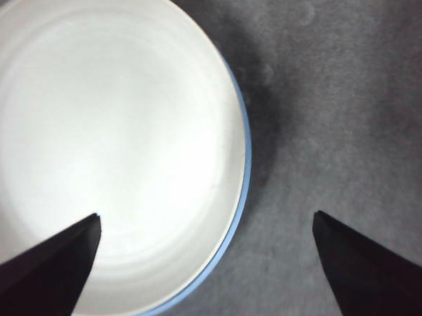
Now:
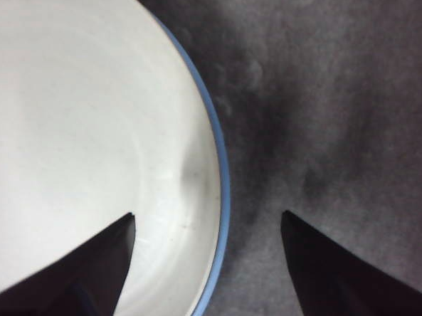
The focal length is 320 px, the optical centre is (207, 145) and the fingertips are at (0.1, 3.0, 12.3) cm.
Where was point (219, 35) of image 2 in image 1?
[242, 45]
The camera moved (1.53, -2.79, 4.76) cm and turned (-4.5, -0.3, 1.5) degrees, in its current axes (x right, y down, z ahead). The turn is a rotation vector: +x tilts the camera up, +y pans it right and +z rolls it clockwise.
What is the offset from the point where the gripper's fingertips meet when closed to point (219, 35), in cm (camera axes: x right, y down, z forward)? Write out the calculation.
Match in image 1: (242, 45)
Lens distortion: small
With the camera's turn undone = (242, 45) rotated by (4.5, 0.3, -1.5) degrees = (242, 16)
Parallax in x = 242 - 219 = 23 px
Pixels from centre = 242 - 207 = 35 px
Depth = (focal length × move right - pixels from centre × move ahead) / parallax = (320 × 1.53 - 35 × 4.76) / 23 = (489.6 - 166.6) / 23 = 323 / 23 = 14.0 cm
Right of the camera = (x - centre x) × depth / focal length = (219 - 207) × 14.0 / 320 = 0.5 cm
Down from the camera = (y - centre y) × depth / focal length = (35 - 145) × 14.0 / 320 = -4.8 cm
Offset = (right, down, depth) - fingertips = (0.5, -4.8, 14.0) - (0.1, 3.0, 12.3) = (0.4, -7.8, 1.7) cm
Between the fingers? no
